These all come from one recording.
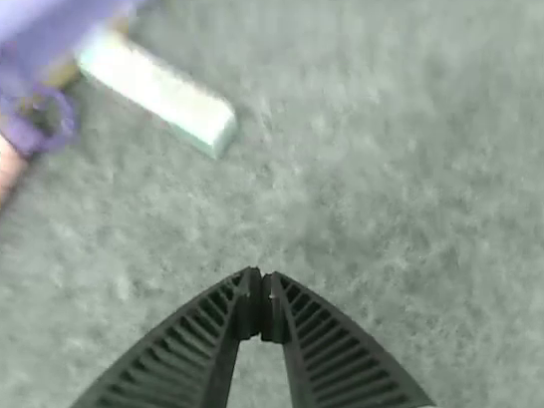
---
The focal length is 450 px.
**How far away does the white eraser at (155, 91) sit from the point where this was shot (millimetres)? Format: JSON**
{"result_mm": 165}

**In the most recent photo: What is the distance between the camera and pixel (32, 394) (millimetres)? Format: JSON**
{"result_mm": 156}

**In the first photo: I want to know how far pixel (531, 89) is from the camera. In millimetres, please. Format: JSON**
{"result_mm": 178}

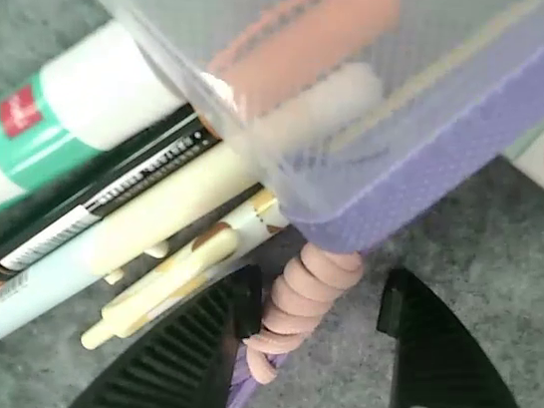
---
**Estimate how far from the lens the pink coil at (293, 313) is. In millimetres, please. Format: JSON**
{"result_mm": 110}

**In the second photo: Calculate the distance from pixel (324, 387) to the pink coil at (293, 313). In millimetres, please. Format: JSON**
{"result_mm": 37}

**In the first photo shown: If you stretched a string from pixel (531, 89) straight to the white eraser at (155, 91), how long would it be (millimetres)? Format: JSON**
{"result_mm": 148}

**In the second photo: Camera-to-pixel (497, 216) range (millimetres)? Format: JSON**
{"result_mm": 107}

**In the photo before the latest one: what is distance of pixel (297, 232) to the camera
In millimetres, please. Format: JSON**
{"result_mm": 167}

